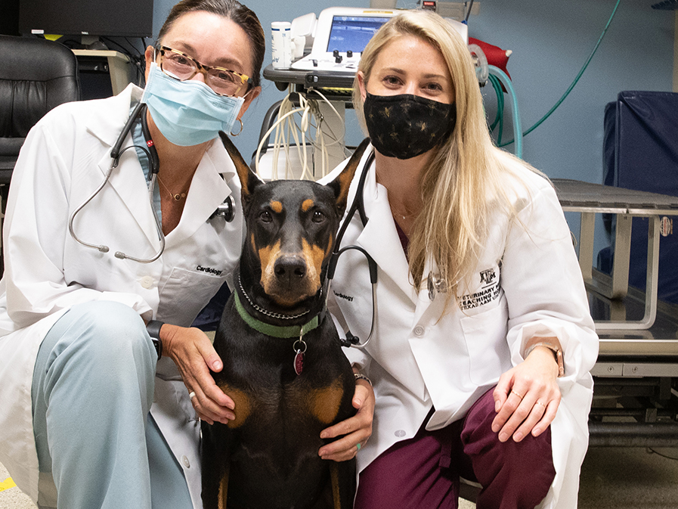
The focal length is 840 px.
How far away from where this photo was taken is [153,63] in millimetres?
1584

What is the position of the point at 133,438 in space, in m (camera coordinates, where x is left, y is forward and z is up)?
(0.31, 1.25, -0.28)

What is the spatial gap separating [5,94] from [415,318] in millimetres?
2604

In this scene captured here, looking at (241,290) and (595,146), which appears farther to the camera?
(595,146)

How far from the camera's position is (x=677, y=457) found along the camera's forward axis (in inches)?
89.0

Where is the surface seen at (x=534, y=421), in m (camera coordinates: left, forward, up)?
(-0.32, 1.39, -0.28)

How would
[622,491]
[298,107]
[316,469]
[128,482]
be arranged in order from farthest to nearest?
[298,107] > [622,491] > [316,469] > [128,482]

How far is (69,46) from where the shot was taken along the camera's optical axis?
3.97 m

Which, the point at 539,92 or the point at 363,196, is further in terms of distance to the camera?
the point at 539,92

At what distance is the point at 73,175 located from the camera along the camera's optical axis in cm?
152

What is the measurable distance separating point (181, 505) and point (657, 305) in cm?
158

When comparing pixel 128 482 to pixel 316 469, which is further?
pixel 316 469

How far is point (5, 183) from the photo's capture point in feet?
10.2

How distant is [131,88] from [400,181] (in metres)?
0.55

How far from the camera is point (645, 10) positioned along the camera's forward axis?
4.39 meters

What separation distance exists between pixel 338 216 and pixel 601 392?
37.1 inches

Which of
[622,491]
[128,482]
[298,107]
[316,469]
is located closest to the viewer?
[128,482]

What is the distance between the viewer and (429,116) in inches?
59.6

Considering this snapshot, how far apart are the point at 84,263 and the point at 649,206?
1361mm

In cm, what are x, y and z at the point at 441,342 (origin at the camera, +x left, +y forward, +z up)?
(-19, 156, -16)

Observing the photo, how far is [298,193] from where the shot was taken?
1435 mm

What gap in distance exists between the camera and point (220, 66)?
156cm

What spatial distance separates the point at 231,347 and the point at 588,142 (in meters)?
3.44
